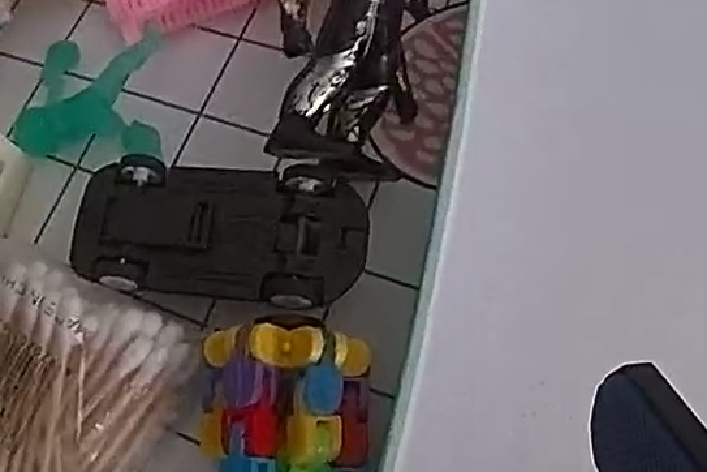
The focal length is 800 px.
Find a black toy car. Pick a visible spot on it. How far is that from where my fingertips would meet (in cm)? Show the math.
Where the fingertips would meet: pixel (269, 355), depth ≈ 12.9 cm
Black toy car: pixel (280, 239), depth ≈ 19.6 cm
Forward = object depth − fingertip depth = 19.6 − 12.9 = 6.7 cm
Right of the fingertips ≈ 0.3 cm
Down from the fingertips ≈ -1.1 cm
Distance = √(forward² + right² + down²) = √(6.7² + 0.3² + (-1.1)²) = 6.8 cm
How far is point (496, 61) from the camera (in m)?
0.233
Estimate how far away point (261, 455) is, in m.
0.160
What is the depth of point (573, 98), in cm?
22.3
